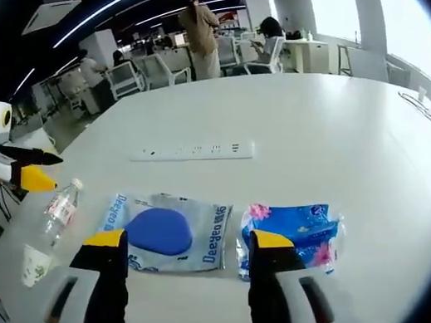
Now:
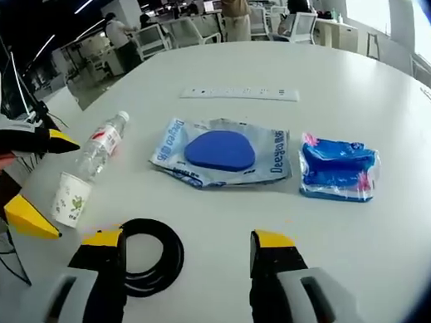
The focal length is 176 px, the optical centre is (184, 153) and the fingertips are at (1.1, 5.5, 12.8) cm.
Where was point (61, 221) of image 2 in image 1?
[29, 285]
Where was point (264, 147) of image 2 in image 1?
[202, 228]
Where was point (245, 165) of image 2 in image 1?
[179, 250]
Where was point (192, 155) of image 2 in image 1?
[131, 236]
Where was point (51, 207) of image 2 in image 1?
[20, 275]
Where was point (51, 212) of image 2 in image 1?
[20, 279]
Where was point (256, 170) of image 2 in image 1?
[189, 257]
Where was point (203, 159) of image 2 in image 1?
[141, 242]
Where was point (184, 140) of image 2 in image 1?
[126, 217]
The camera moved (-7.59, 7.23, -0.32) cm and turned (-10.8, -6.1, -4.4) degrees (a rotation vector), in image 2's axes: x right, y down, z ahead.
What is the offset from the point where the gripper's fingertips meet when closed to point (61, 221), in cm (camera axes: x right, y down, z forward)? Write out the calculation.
Same point in image 1: (29, 285)
Lens distortion: too large to triangulate
Depth by eye ≈ 20.9 cm
Right of the camera ≈ -19.1 cm
Down from the camera ≈ 10.6 cm
Offset = (right, down, depth) - fingertips = (-19.1, 10.6, 20.9) - (1.1, 5.5, 12.8) = (-20.2, 5.1, 8.1) cm
Would the fingertips close on that exact spot? no
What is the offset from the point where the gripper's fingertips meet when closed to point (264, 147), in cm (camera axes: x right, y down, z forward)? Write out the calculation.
Same point in image 1: (202, 228)
Lens distortion: too large to triangulate
Depth by eye ≈ 24.5 cm
Right of the camera ≈ 12.1 cm
Down from the camera ≈ -1.0 cm
Offset = (right, down, depth) - fingertips = (12.1, -1.0, 24.5) - (1.1, 5.5, 12.8) = (11.0, -6.5, 11.7) cm
Would the fingertips close on that exact spot? no
